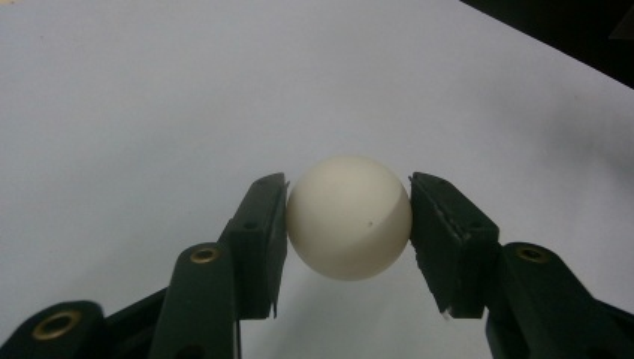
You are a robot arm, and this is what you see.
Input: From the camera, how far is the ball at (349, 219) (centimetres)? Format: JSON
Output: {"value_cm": 7.9}
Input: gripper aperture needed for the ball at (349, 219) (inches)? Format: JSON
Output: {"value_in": 1.3}
